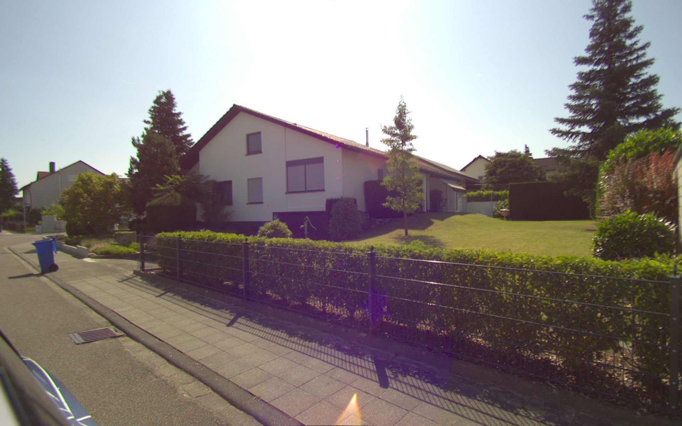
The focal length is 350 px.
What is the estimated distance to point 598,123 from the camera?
1455 cm

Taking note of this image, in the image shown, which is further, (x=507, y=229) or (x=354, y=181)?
(x=354, y=181)

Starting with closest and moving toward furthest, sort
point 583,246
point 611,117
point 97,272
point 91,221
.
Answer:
point 583,246 → point 97,272 → point 611,117 → point 91,221

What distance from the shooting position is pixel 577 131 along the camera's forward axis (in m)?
14.5

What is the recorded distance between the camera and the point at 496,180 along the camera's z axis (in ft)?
104

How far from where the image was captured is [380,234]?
594 inches

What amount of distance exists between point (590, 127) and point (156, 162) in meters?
22.9

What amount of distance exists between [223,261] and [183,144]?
24.2 meters

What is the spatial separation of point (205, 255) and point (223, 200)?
1314cm

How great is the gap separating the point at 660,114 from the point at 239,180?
19.1 metres

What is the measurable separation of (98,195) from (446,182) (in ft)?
65.3

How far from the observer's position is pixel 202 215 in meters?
22.6

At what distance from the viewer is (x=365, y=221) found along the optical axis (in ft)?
55.3

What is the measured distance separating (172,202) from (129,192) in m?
4.89

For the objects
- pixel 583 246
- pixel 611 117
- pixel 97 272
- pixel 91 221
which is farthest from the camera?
pixel 91 221

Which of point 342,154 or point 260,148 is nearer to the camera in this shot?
point 342,154

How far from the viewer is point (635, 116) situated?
13.9m

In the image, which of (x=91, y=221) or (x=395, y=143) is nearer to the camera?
(x=395, y=143)

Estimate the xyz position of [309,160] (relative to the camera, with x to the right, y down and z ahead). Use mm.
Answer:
(-1298, -2526, 17924)

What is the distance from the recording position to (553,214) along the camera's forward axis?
2413cm

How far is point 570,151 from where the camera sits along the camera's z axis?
15.6m

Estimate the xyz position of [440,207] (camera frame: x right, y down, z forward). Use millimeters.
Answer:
(7753, -302, 26266)

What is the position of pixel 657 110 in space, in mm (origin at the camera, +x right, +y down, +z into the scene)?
(11986, -3668, 13200)
